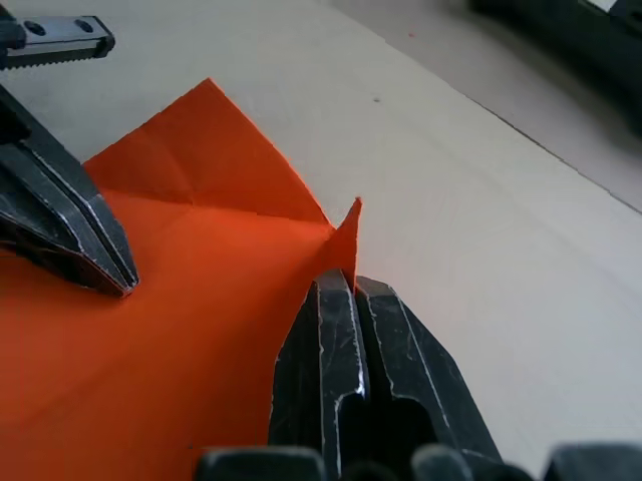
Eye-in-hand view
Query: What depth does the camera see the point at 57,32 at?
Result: Roughly 0.131 m
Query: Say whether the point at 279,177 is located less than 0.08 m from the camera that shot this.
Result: No
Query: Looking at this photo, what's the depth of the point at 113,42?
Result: Roughly 0.143 m
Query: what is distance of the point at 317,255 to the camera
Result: Roughly 0.132 m
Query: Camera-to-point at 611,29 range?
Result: Roughly 0.262 m
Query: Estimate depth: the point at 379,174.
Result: Roughly 0.180 m
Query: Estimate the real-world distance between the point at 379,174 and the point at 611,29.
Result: Roughly 0.217 m
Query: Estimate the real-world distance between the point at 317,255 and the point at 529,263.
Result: Roughly 0.098 m
